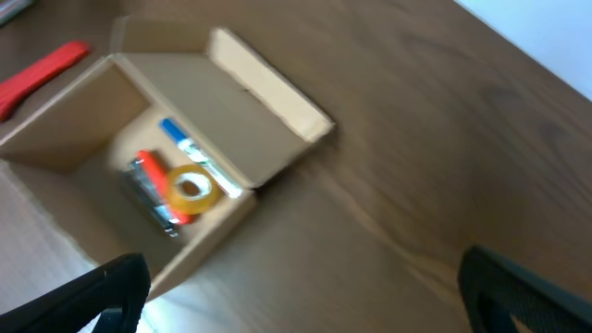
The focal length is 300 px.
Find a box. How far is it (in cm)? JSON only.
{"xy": [181, 72], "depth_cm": 33.3}
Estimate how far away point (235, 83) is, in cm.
38.6
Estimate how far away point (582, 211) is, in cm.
37.5
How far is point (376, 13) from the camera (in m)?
0.426
